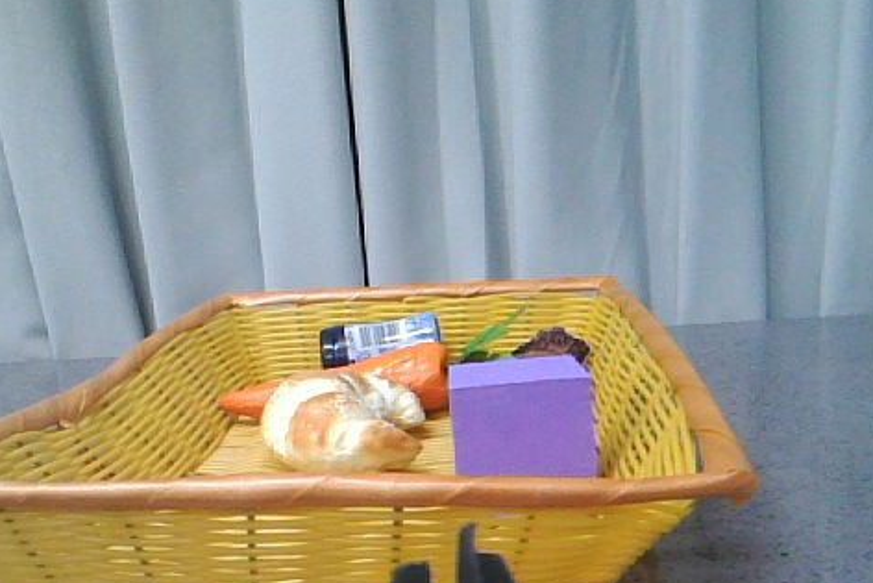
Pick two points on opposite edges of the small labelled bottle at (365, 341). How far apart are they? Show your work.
Actual span ≈ 7.7 cm
Endpoints: (321, 348), (440, 330)
Span in the image = √((440 − 321)² + (348 − 330)²) = 120 px
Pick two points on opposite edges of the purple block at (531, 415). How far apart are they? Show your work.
Actual span ≈ 5.9 cm
Endpoints: (452, 415), (594, 415)
Span in the image = 594 − 452 = 142 px
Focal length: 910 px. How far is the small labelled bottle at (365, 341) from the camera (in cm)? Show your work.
Depth = focal length × actual span / span in the image = 910 × 7.7 / 120 = 58.4 cm
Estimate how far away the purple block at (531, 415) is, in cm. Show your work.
Depth = focal length × actual span / span in the image = 910 × 5.9 / 142 = 37.8 cm
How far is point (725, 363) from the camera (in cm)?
65.4
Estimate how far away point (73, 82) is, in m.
0.736
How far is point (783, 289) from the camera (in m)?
0.776
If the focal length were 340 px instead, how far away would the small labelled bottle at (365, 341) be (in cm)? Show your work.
Depth = focal length × actual span / span in the image = 340 × 7.7 / 120 = 21.8 cm
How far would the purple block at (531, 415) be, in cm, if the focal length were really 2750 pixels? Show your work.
Depth = focal length × actual span / span in the image = 2750 × 5.9 / 142 = 114.3 cm
